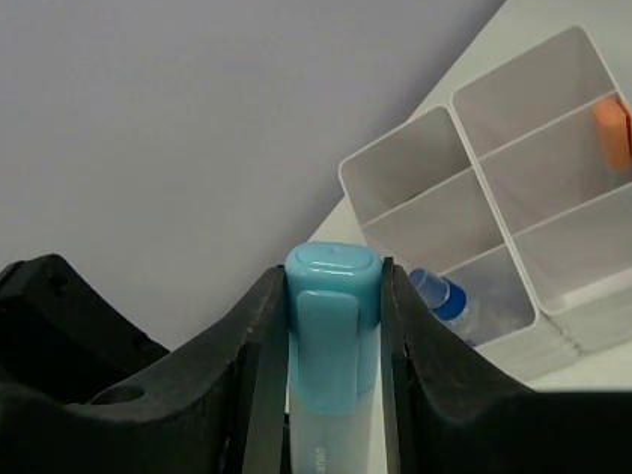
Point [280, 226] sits 640 mm from the camera.
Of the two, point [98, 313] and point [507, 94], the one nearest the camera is point [98, 313].
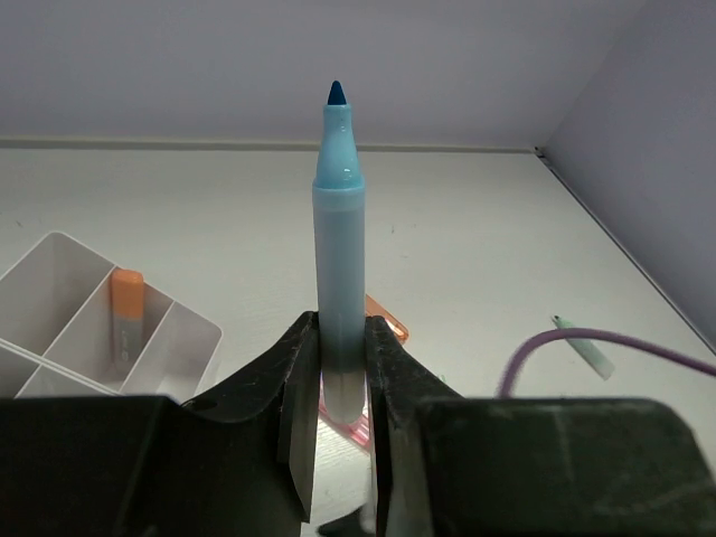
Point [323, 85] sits 705 mm from the camera.
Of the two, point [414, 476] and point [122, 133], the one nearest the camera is point [414, 476].
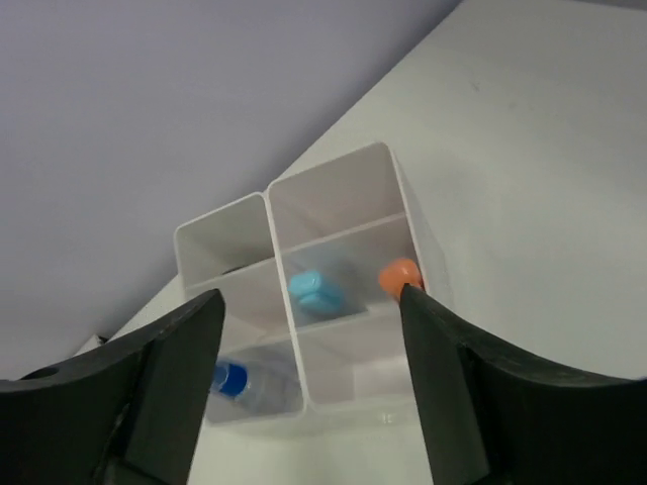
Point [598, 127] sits 327 mm from the camera.
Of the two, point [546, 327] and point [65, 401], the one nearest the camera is point [65, 401].
